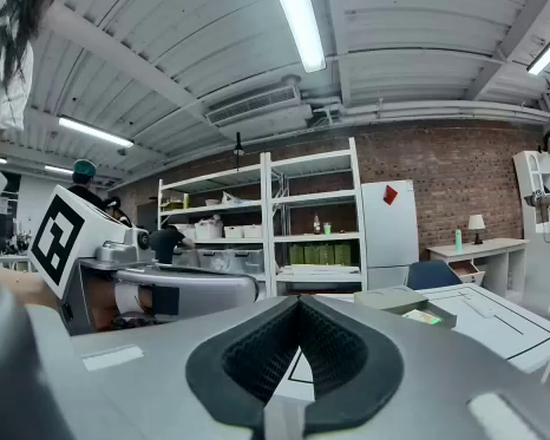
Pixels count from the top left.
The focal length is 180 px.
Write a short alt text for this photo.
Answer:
A wide-angle view from a gripper in a workshop with white shelves, a brick wall and a white table.
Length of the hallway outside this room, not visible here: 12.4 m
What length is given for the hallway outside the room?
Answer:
12.4 m
How far into the scene is the surface at (447, 110), counting from the camera, in m?
Answer:
Approx. 1.4 metres.
Please report how much more distance separates the camera from the surface at (208, 145) than from the package at (424, 316). Answer in m.
Answer:
Approx. 2.7 metres.
Quick check: how far is the surface at (292, 60) from the package at (424, 316), in m?
Answer:
Approx. 2.4 metres.
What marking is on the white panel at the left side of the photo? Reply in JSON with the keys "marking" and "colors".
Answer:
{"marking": "square, blocky fiducial-style marker", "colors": ["black", "white"]}
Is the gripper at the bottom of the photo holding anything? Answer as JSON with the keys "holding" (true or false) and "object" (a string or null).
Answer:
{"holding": false, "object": null}
